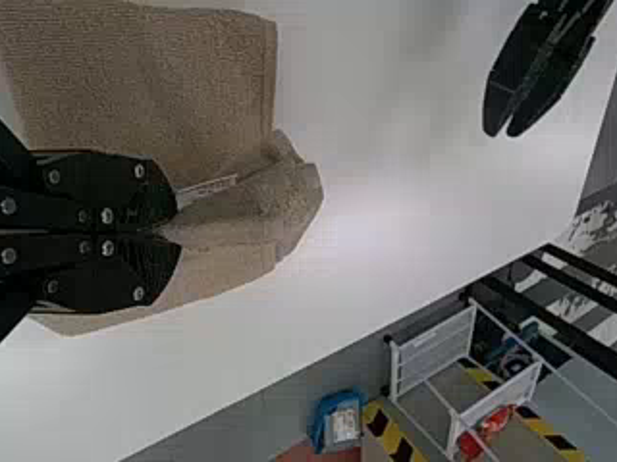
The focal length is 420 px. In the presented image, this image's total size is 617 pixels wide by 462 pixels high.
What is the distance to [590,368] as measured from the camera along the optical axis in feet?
7.50

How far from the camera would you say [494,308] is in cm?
244.0

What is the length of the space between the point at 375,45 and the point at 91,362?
1.217 ft

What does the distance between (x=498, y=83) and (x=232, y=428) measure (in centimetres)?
180.0

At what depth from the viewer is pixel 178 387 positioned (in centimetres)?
42.3

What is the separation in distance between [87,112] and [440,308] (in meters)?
2.14

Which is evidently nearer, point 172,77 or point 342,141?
point 172,77

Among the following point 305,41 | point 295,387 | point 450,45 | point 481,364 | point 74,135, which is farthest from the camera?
point 481,364

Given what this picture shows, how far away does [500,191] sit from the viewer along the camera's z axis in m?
0.56

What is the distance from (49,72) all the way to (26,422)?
0.29 meters

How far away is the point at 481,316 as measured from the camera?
7.784 ft

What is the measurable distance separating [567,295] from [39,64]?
11.334 feet

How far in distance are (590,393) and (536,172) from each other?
2.19 m

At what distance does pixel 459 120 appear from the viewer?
0.46 meters

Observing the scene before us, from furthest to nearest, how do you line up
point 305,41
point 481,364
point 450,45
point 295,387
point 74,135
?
1. point 481,364
2. point 295,387
3. point 450,45
4. point 305,41
5. point 74,135

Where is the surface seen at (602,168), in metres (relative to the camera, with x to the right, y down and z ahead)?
(1.770, -0.377, 2.446)

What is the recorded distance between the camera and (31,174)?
0.14 metres

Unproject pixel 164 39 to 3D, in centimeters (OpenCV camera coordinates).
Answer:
(-9.4, -12.6, 27.6)

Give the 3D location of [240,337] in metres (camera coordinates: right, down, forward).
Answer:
(-0.070, 0.111, 0.435)

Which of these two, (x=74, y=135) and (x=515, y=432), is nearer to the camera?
(x=74, y=135)

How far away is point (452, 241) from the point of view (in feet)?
1.80

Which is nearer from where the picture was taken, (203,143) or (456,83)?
(203,143)

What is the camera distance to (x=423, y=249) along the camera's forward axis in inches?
20.61
